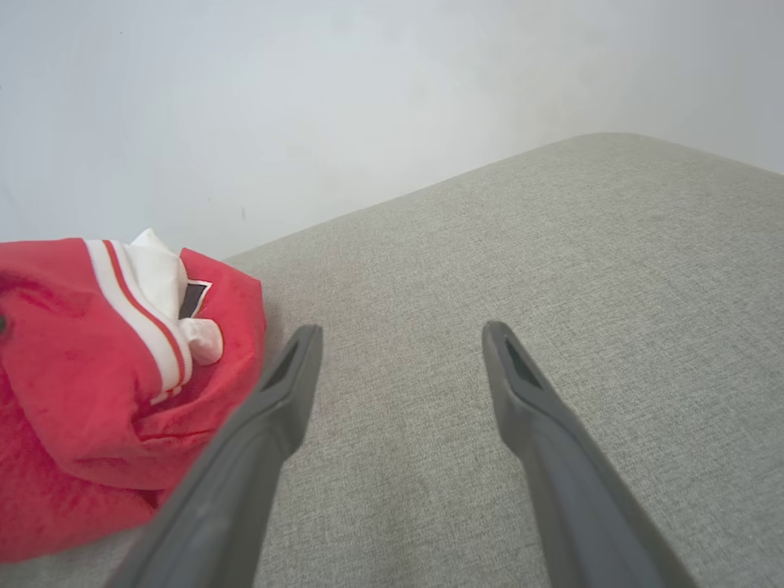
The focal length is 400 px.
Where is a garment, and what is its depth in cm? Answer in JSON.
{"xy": [58, 423], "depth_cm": 14.3}
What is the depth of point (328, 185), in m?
0.585
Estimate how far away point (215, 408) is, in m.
0.169
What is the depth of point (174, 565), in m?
0.054
